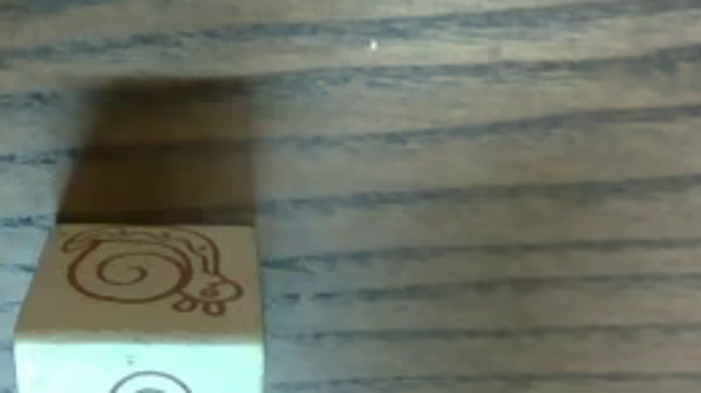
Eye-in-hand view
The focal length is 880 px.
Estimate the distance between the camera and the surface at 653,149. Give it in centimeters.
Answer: It's roughly 13.6 cm from the lens.
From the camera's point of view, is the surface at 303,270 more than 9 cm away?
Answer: yes
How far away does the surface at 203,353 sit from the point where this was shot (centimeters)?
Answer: Estimated at 10.4 cm.
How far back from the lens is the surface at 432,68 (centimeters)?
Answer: It's 12.5 cm away.
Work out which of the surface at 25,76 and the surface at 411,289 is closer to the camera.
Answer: Looks like the surface at 25,76.
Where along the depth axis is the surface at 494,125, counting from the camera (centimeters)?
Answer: About 13.0 cm.
